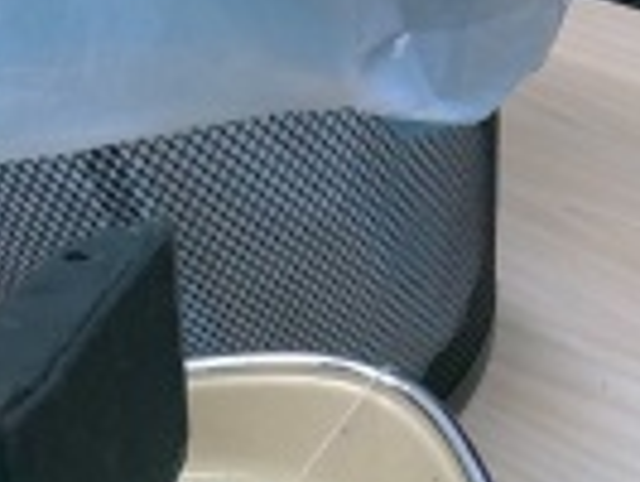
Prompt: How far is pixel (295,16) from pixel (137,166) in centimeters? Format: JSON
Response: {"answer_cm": 6.6}

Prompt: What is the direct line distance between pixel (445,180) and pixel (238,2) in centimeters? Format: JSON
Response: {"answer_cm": 12.7}

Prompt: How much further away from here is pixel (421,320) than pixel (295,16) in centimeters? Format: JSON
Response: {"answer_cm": 13.4}

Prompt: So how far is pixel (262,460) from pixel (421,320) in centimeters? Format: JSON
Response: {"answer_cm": 11.7}

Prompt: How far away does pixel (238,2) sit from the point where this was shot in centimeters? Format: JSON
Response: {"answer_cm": 18.6}

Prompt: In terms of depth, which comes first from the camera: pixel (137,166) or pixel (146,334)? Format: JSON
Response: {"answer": "pixel (146,334)"}

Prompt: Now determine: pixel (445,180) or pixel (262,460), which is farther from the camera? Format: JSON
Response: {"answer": "pixel (445,180)"}

